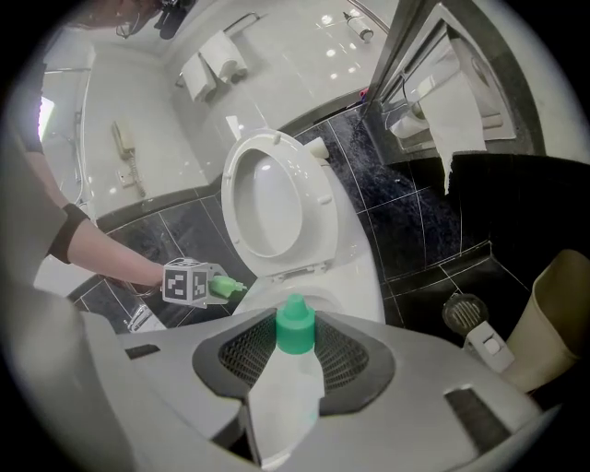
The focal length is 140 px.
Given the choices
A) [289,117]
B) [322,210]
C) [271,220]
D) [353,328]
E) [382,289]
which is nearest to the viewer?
[353,328]

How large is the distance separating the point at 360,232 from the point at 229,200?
44.2 cm

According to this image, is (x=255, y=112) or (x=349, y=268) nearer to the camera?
(x=349, y=268)

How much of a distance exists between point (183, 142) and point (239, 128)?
1.277ft

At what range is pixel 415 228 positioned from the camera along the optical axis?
0.521 metres

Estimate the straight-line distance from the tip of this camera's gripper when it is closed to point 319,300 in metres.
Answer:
0.258

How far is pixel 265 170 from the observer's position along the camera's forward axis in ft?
1.261

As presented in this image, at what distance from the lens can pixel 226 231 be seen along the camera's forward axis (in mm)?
729

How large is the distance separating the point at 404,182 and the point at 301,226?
0.492m

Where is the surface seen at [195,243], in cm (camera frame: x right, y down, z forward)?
(-45.4, 2.2, 55.1)

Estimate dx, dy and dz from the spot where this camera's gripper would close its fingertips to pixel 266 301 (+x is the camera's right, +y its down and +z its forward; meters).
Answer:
(-0.081, 0.134, 0.281)

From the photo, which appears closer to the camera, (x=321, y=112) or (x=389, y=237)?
(x=321, y=112)

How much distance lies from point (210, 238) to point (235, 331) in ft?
2.256

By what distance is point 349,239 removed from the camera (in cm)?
41.1

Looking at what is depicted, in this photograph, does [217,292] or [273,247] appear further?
[273,247]

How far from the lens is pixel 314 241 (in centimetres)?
33.6

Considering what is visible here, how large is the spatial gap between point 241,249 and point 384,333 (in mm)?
434

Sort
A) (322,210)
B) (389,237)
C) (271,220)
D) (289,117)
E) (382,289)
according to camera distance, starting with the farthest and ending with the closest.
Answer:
1. (382,289)
2. (389,237)
3. (289,117)
4. (271,220)
5. (322,210)

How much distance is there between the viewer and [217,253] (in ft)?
2.088

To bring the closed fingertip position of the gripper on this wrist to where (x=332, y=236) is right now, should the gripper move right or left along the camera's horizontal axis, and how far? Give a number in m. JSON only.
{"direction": "right", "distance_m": 0.092}

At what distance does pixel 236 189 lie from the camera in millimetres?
400

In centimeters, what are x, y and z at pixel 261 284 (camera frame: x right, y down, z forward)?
(-12.7, 16.5, 48.4)

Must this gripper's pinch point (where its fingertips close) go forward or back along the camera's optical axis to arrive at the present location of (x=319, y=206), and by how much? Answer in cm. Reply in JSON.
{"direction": "forward", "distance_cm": 21.2}

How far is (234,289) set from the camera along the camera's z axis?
0.331 metres

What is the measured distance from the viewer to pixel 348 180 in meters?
0.524

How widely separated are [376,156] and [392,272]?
56.6 cm

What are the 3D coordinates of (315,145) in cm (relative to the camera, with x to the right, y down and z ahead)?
(6.8, -33.4, 43.9)
